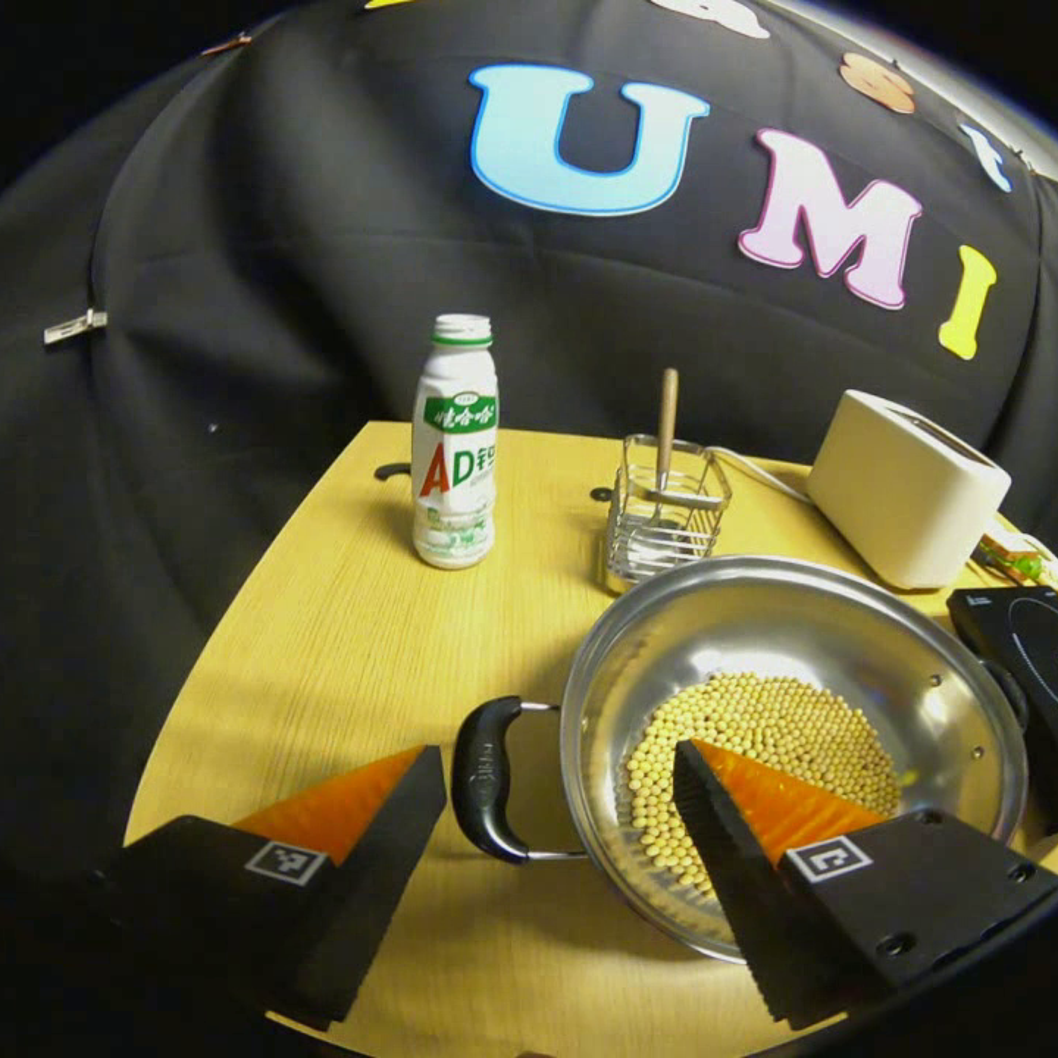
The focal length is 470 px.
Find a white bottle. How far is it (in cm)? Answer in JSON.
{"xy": [454, 441], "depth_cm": 28.1}
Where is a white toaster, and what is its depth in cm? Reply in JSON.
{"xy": [902, 485], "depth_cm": 37.8}
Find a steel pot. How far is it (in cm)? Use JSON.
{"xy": [792, 617], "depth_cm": 28.7}
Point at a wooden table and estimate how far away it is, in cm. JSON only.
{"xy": [351, 647], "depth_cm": 26.0}
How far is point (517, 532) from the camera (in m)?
0.40
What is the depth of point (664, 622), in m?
0.26
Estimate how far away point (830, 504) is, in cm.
49.9
